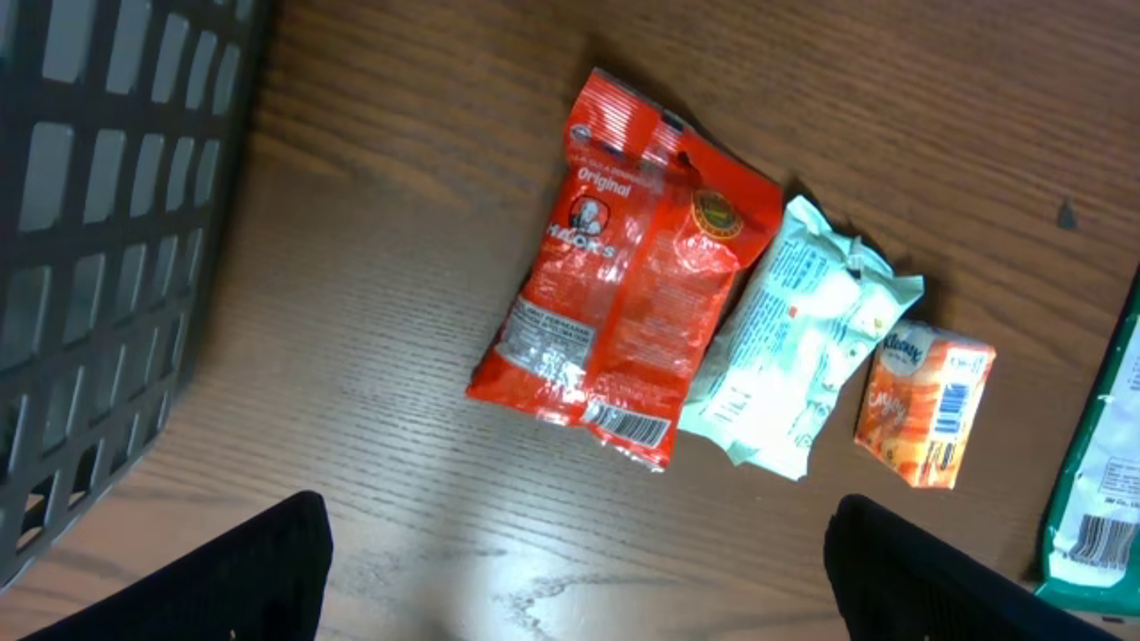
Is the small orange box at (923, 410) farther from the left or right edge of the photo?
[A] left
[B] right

A

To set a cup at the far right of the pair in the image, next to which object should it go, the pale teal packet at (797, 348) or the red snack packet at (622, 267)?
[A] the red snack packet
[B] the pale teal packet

B

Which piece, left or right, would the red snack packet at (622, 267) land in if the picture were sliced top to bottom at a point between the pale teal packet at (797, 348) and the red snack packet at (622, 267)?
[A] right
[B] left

B

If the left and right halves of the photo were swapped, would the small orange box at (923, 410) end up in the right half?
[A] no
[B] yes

A

